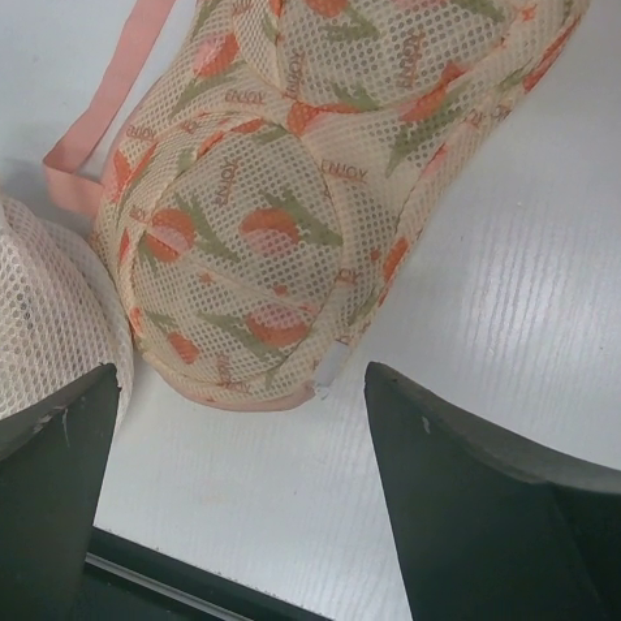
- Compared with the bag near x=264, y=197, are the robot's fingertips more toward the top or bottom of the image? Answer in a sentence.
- The robot's fingertips are nearer the bottom of the image than the bag near x=264, y=197.
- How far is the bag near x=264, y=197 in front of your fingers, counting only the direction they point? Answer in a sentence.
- The along-axis distance from the fingertips to the bag near x=264, y=197 works out to 11.1 centimeters.
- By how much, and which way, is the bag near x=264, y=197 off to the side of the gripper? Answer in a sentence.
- The TCP must translate sideways to align with the bag near x=264, y=197, by 1.1 centimeters to the right.
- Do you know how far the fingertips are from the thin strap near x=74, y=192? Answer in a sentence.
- The gap from the gripper tips to the thin strap near x=74, y=192 is around 19.7 centimeters.
